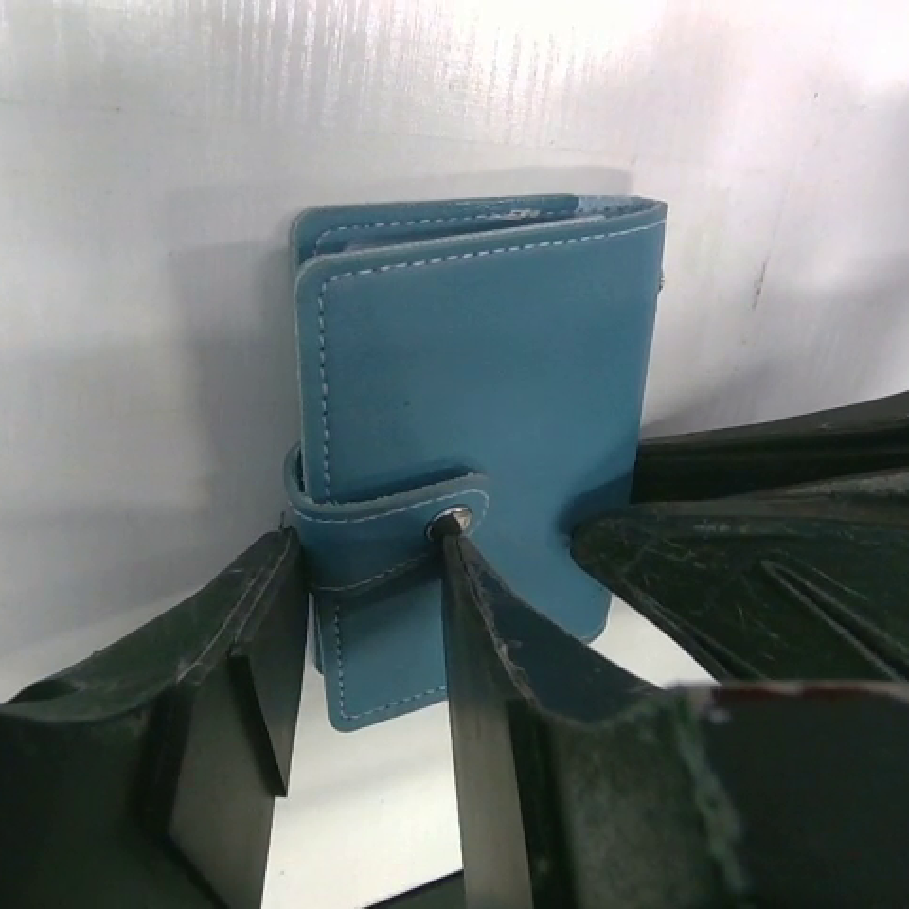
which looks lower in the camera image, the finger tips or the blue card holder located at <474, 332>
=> The finger tips are lower in the camera image.
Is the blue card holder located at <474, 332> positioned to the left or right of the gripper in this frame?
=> Right, no doubt.
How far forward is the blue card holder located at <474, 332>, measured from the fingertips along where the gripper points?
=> 1.5 centimeters more.
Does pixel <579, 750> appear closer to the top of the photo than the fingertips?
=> No.
